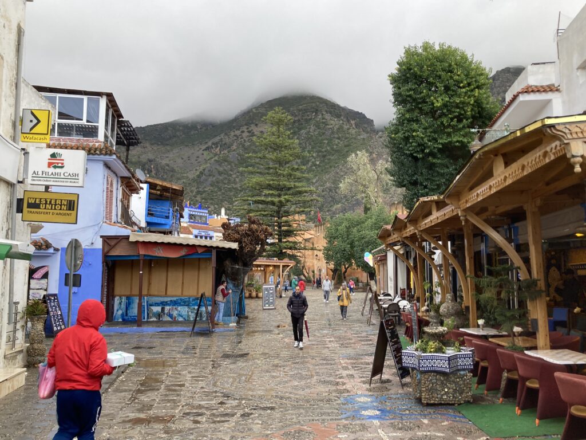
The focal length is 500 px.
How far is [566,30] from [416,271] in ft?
30.3

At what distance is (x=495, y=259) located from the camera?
39.5ft

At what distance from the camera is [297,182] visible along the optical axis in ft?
154

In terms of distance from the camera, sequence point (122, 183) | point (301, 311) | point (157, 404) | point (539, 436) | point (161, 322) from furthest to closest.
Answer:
1. point (122, 183)
2. point (161, 322)
3. point (301, 311)
4. point (157, 404)
5. point (539, 436)

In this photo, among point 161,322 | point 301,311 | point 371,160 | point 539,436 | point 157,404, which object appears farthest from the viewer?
point 371,160

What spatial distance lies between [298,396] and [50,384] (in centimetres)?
387

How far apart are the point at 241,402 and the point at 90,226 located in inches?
447

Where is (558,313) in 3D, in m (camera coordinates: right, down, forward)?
(5.46, 1.92, 10.17)

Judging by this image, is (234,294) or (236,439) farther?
(234,294)

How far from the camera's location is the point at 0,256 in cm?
561

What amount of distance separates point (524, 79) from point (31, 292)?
1647 cm

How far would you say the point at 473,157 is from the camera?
5.75 metres

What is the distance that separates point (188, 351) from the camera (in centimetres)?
1150

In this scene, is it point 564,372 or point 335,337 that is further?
point 335,337

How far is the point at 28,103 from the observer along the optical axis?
959cm

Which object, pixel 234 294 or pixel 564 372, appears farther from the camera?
pixel 234 294

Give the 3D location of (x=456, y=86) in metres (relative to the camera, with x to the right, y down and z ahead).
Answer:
(6.85, -5.58, 20.75)

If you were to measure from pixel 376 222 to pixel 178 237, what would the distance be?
3187 centimetres

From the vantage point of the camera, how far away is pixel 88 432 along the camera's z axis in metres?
3.96

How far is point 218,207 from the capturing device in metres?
74.1

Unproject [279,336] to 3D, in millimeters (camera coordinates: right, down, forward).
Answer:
(-386, 3323, 14195)

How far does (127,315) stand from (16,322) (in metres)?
8.14

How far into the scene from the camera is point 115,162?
1697 centimetres
